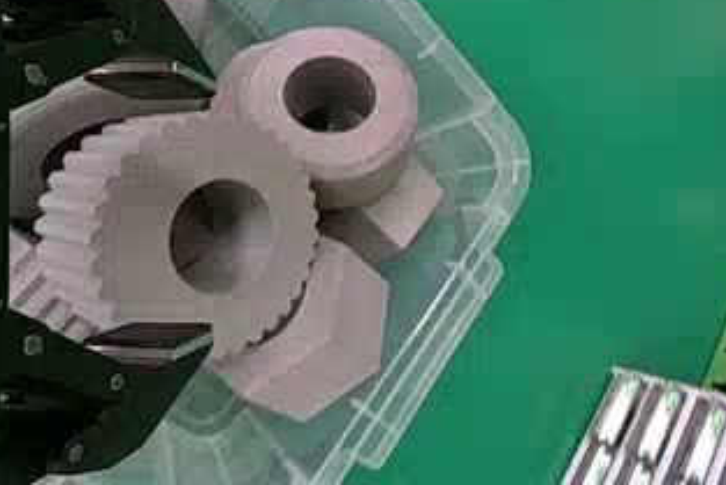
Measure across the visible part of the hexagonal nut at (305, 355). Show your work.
Real size ≈ 8.6 cm
Edge pixels: (264, 405), (374, 273)
Size in pixels = √((374 − 264)² + (405 − 273)²) = 172 px
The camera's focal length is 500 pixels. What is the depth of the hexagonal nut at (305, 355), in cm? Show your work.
Depth = focal length × real size ÷ size in pixels = 500 × 8.6 ÷ 172 = 25.0 cm
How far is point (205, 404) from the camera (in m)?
0.336
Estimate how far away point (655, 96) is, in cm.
61.1
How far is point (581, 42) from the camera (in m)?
0.556
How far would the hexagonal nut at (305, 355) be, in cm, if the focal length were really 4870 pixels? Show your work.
Depth = focal length × real size ÷ size in pixels = 4870 × 8.6 ÷ 172 = 243.5 cm
